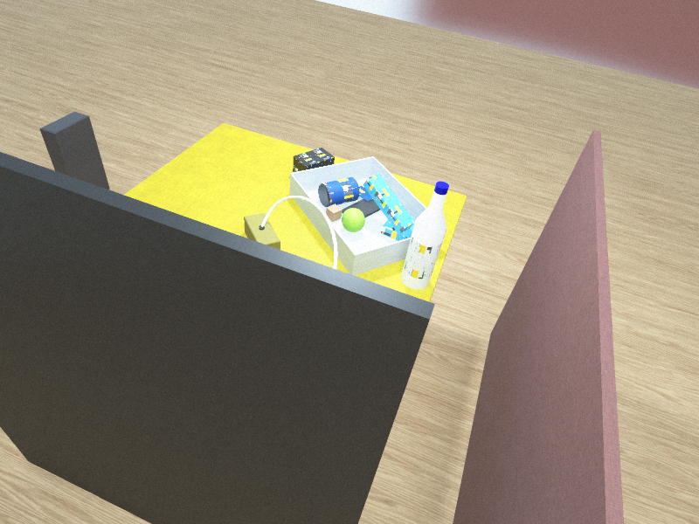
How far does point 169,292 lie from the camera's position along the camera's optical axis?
0.529 meters

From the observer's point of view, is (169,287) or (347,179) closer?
(169,287)

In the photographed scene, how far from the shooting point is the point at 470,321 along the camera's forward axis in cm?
197.6

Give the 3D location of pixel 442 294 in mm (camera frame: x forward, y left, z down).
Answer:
(2076, -413, 146)

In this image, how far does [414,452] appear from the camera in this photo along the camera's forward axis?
1.529 m

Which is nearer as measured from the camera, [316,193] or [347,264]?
[347,264]

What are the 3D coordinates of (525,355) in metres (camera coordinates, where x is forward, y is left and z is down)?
(1.200, -0.452, 0.239)

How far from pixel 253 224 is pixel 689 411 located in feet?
5.765

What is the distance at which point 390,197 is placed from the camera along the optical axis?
4.366 feet

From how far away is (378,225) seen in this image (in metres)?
1.398

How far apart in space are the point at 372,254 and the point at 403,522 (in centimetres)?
80.5

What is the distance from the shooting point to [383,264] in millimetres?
1269

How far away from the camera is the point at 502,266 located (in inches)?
88.99

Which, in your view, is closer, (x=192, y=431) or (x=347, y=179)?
(x=192, y=431)

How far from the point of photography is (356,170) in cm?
154.6

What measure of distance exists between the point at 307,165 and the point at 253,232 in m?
0.350

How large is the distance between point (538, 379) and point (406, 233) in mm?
532
